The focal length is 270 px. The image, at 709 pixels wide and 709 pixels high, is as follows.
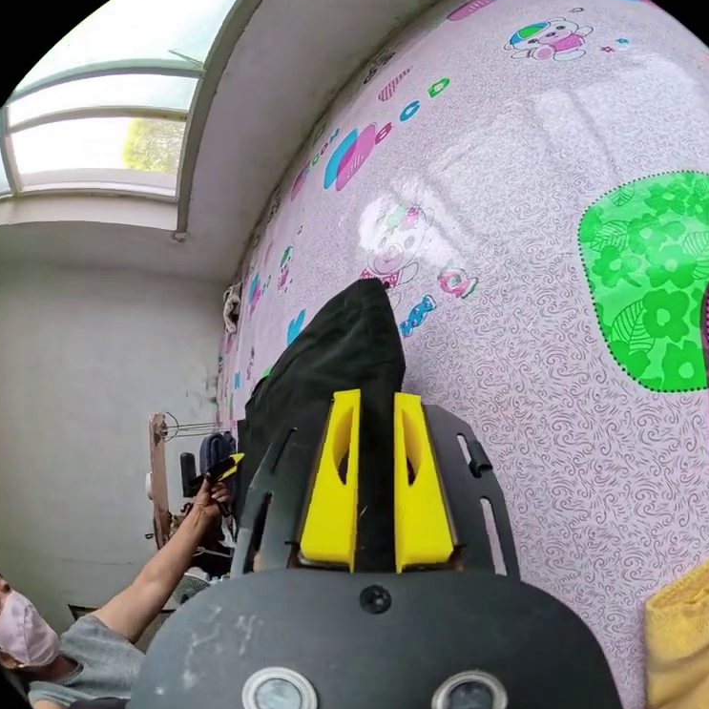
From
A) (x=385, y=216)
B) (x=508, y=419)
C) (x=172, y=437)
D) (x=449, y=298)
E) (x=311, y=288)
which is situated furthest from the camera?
(x=172, y=437)

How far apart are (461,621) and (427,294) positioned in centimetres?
28.8

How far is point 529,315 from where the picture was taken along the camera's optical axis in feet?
0.613

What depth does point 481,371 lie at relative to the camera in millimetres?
216

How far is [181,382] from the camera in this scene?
2.084 metres

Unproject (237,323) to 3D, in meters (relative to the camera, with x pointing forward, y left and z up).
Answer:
(1.780, 0.813, 0.232)

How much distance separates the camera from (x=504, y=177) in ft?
0.712

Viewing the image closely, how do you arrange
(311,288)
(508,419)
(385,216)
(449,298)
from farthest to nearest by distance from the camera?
(311,288), (385,216), (449,298), (508,419)

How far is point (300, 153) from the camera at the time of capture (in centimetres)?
117.4

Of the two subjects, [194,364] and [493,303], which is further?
[194,364]

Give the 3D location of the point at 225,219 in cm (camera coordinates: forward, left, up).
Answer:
(164.9, 89.0, 94.6)

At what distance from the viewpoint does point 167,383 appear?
2002mm

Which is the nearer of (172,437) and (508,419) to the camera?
(508,419)

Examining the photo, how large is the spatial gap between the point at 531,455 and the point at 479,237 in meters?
0.206

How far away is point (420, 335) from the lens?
287mm

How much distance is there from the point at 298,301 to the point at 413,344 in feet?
1.493

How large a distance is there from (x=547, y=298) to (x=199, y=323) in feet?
8.514

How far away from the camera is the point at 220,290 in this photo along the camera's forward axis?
2382mm

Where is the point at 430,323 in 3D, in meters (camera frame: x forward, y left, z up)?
(0.277, -0.080, 0.034)

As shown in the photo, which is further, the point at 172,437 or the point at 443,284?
the point at 172,437

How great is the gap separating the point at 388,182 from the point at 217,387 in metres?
2.353

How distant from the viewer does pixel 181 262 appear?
1.994 meters

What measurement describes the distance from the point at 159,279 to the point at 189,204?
37.50 inches
